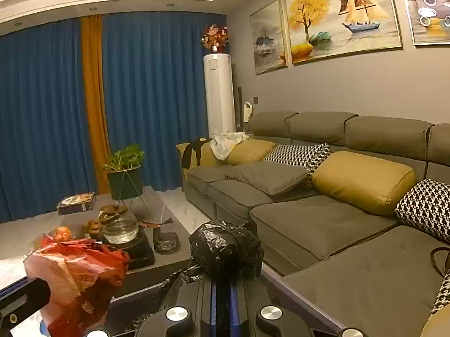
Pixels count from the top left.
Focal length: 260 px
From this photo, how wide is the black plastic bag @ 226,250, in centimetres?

Close to 3.1 cm.

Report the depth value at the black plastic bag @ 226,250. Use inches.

It's about 4.0 in away.

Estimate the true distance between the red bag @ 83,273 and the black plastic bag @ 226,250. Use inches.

~3.7 in

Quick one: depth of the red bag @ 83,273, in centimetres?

The camera is 13.6 cm from the red bag @ 83,273.

